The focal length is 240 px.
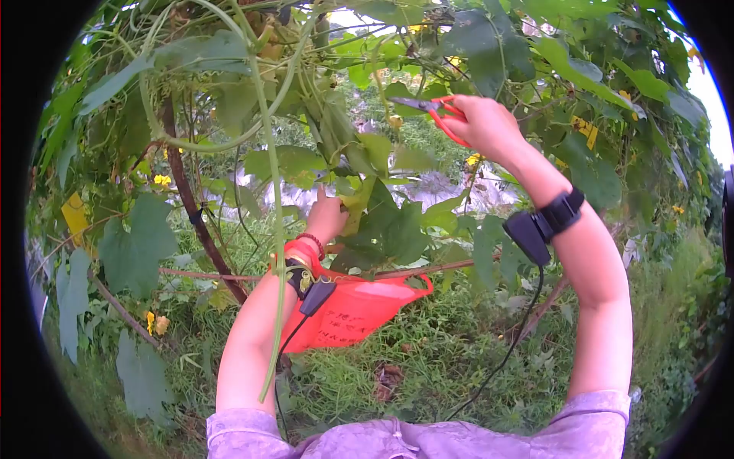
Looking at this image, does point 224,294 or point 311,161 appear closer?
point 311,161

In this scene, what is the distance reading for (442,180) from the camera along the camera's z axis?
291.8 cm

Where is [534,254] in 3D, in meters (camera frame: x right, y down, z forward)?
(0.170, 0.034, 0.225)

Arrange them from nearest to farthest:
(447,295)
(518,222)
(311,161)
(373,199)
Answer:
(518,222) → (373,199) → (311,161) → (447,295)

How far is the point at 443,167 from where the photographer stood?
102.32 inches

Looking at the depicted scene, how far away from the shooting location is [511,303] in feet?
4.083

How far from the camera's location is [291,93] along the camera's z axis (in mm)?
375

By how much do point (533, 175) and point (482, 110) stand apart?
95 mm

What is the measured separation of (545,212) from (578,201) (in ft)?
0.138

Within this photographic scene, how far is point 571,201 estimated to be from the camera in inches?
7.36

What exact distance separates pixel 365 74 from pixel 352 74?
36 mm

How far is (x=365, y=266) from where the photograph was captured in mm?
513

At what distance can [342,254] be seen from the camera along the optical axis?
1.701 feet

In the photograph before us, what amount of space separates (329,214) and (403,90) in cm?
29.6

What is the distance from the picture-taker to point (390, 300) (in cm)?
52.0

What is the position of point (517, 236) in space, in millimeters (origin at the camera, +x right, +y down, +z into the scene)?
(149, 14, 232)

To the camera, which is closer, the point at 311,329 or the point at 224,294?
the point at 311,329

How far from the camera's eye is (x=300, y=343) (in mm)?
466

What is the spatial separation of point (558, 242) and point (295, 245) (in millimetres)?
359

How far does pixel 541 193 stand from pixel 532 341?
4.362ft

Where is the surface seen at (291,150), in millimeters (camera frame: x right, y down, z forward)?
(-232, -186, 541)

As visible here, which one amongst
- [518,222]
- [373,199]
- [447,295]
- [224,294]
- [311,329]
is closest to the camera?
[518,222]
